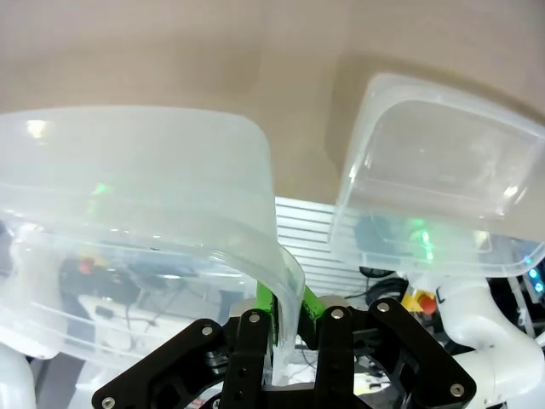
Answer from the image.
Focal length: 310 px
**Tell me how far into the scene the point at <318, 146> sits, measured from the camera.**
351 millimetres.

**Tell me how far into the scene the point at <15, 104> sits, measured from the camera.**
319 millimetres.

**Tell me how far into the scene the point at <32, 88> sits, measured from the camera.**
304 millimetres.

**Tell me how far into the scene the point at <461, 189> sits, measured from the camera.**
371 millimetres.

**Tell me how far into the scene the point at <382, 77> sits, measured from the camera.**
286 millimetres.

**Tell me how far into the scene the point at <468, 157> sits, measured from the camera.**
336 millimetres.

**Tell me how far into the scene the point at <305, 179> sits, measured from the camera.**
385 millimetres.

